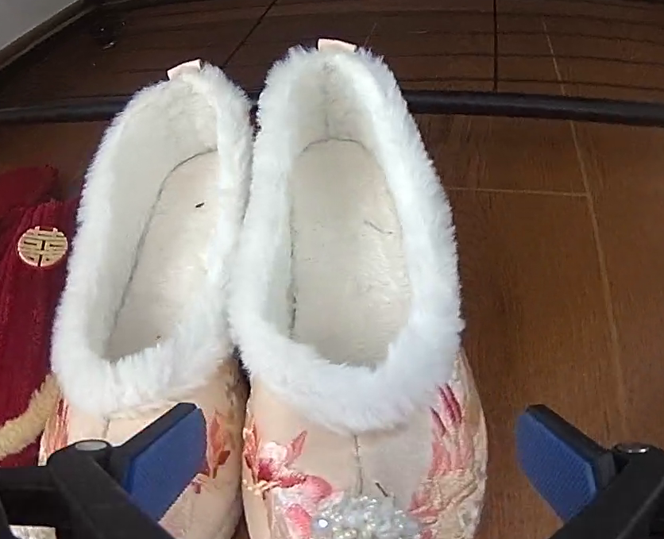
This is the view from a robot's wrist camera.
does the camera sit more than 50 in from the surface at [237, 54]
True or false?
false
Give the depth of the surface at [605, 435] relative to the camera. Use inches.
8.9
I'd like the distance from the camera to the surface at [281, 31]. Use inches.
25.8
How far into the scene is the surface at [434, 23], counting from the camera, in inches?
24.6
